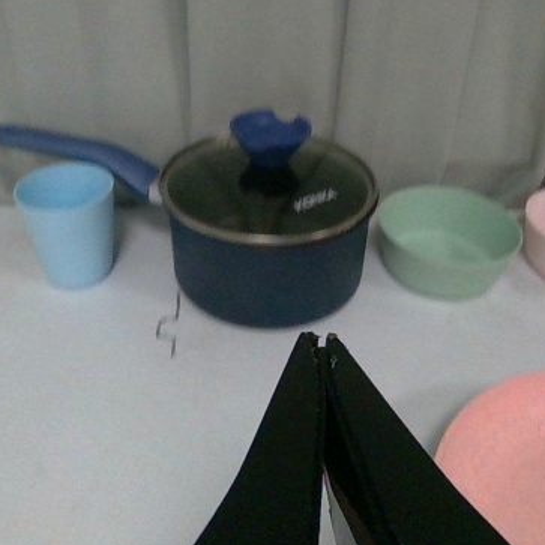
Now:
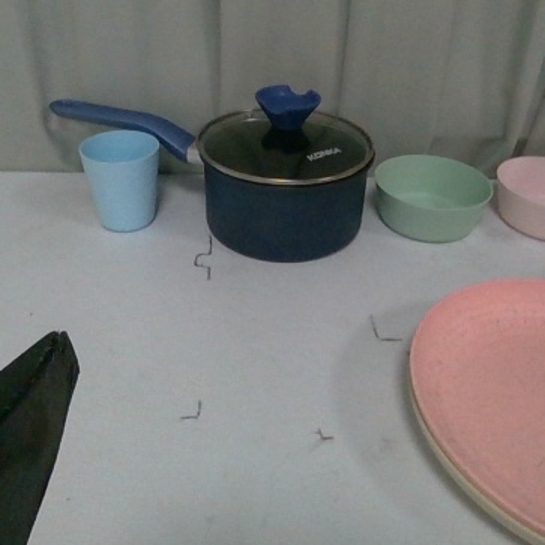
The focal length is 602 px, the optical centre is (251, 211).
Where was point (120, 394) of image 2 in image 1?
[45, 539]
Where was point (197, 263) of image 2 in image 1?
[159, 333]
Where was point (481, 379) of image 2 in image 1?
[522, 517]
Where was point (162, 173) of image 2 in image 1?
[123, 206]
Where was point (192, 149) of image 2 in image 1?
[155, 189]
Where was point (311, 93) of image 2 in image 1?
[299, 122]
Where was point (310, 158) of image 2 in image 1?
[297, 207]
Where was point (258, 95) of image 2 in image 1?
[235, 124]
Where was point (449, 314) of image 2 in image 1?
[477, 421]
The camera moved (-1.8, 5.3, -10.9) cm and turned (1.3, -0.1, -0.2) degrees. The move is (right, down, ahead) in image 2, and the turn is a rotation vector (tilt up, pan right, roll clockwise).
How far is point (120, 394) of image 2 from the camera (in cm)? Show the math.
Match in image 1: (45, 539)
Lens distortion: small
With the camera's turn undone = (45, 539) rotated by (-1.3, 0.1, 0.2) degrees = (42, 556)
Disparity in y = 556 - 394 = 162 px
Pixels from centre = 556 - 211 = 345 px
Depth = (focal length × move down - pixels from centre × move ahead) / disparity = (602 × 5.3 - 345 × (-10.9)) / 162 = (3190.6 - (-3760.5)) / 162 = 6951.1 / 162 = 42.9 cm
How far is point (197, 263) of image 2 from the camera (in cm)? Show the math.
Match in image 1: (159, 333)
Lens distortion: small
With the camera's turn undone = (159, 333) rotated by (-1.3, 0.1, 0.2) degrees = (159, 347)
Disparity in y = 347 - 263 = 84 px
Pixels from centre = 347 - 211 = 136 px
Depth = (focal length × move down - pixels from centre × move ahead) / disparity = (602 × 5.3 - 136 × (-10.9)) / 84 = (3190.6 - (-1482.4)) / 84 = 4673 / 84 = 55.6 cm
